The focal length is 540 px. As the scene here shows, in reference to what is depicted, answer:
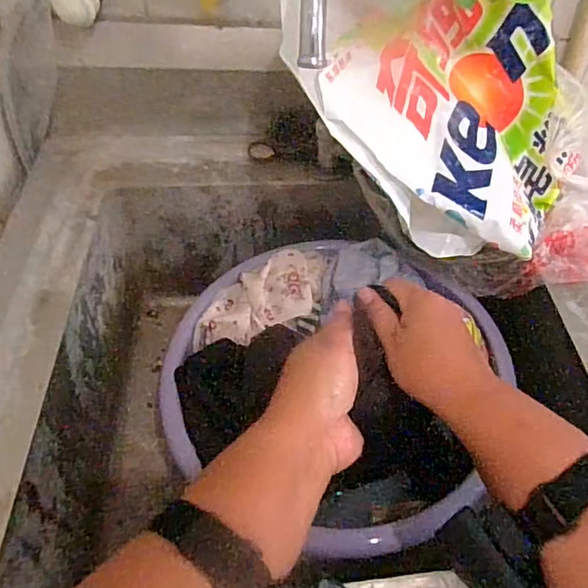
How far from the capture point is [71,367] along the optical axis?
0.52 m

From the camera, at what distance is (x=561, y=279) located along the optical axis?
1.664 ft

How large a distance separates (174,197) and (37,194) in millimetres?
132

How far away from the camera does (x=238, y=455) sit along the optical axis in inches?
13.16

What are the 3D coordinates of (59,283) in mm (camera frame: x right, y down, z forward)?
(-207, -12, 519)

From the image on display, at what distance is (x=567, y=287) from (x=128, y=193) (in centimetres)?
47.1

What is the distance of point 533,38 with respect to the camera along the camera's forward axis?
49.3 centimetres

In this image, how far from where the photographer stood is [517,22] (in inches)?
19.19

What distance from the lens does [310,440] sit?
1.137ft

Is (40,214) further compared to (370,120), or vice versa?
(40,214)

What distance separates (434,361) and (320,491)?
0.12 meters

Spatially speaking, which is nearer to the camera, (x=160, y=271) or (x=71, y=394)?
(x=71, y=394)

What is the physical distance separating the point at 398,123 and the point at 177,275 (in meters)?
0.36

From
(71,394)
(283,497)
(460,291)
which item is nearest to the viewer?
(283,497)

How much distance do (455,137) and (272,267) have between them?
0.23m

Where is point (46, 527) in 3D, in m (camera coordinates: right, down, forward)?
(-0.185, 0.177, 0.458)

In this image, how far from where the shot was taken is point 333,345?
38.6 centimetres

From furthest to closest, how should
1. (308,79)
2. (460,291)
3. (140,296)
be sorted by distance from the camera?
(140,296) → (460,291) → (308,79)

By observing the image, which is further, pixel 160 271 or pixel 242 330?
pixel 160 271

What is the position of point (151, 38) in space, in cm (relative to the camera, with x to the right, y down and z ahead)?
(-21.5, -39.6, 84.8)

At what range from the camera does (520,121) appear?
53.5cm

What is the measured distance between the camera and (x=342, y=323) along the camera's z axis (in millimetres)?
409

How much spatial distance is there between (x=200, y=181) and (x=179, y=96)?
0.11 meters
